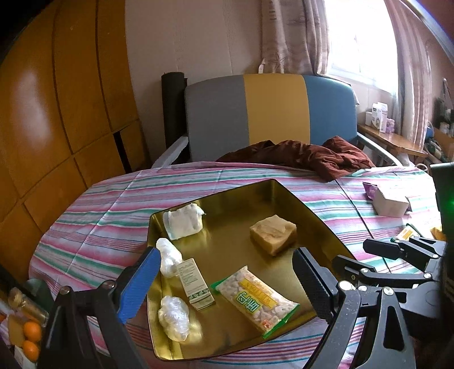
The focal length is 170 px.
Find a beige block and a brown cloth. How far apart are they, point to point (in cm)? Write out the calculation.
Beige block: pixel (273, 234), depth ≈ 27.3 cm
Brown cloth: pixel (306, 156), depth ≈ 46.8 cm
Offset in the image plane ≈ 24.4 cm
Depth offset = 46.8 - 27.3 = 19.5 cm
Distance = √(offset in the image plane² + depth offset²) = √(24.4² + 19.5²) = 31.2 cm
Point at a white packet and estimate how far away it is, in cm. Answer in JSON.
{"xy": [184, 221], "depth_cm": 31.8}
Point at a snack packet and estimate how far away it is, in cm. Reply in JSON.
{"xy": [256, 301], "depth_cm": 18.8}
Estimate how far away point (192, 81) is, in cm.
107.5
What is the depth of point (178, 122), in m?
1.082
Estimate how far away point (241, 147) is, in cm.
101.9
